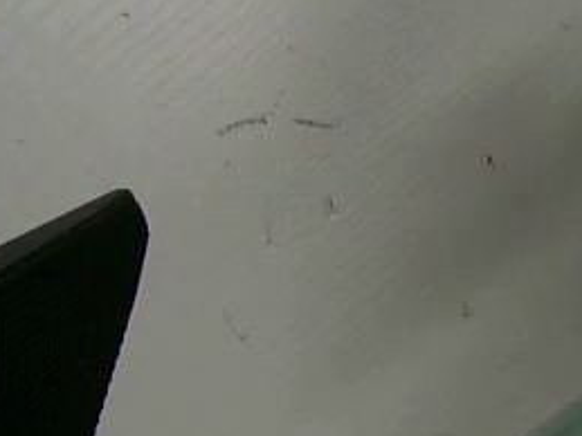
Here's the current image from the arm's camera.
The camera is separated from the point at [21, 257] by 120 millimetres.
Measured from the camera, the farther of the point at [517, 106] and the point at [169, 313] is the point at [169, 313].
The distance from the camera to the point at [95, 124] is 275 millimetres.
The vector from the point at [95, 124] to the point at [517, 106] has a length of 127 millimetres.
